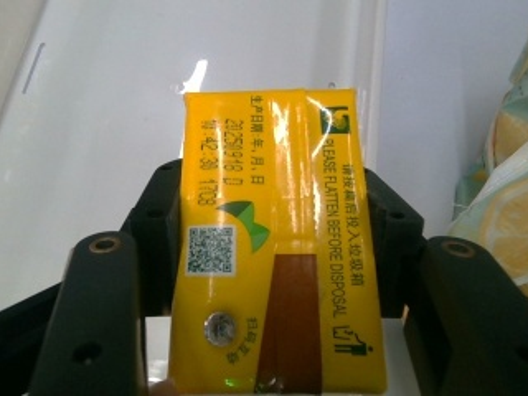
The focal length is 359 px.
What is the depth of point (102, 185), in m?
0.190
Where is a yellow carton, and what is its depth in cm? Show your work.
Location: (276, 240)
Opposite edges: (180, 241), (370, 241)
Apparent span = 370 − 180 = 190 px
Actual span ≈ 4.5 cm
Depth = focal length × actual span / apparent span = 359 × 4.5 / 190 = 8.5 cm
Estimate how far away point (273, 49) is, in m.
0.210
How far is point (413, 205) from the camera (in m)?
0.184
